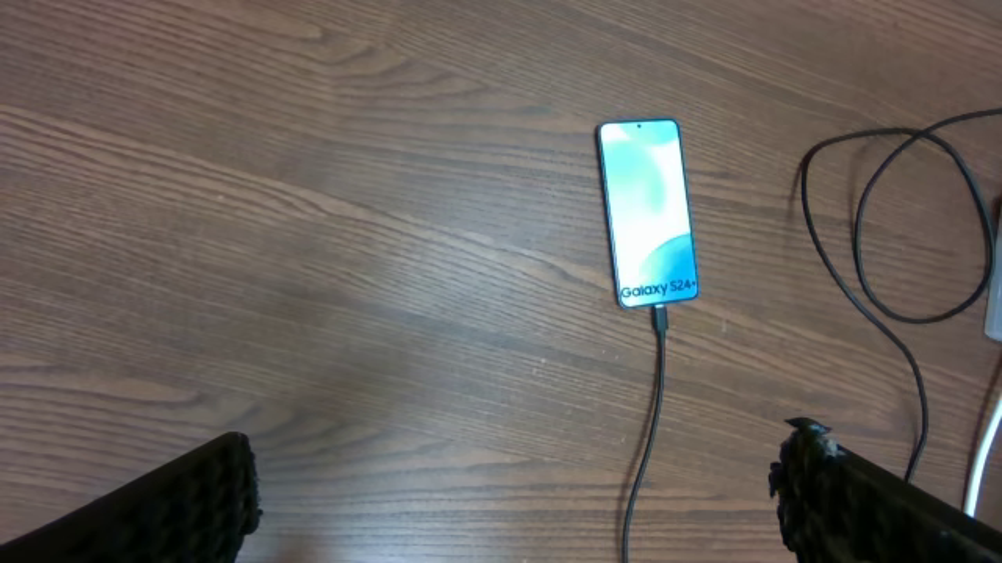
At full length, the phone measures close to 15.6 centimeters.
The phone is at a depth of 42.9 centimeters.
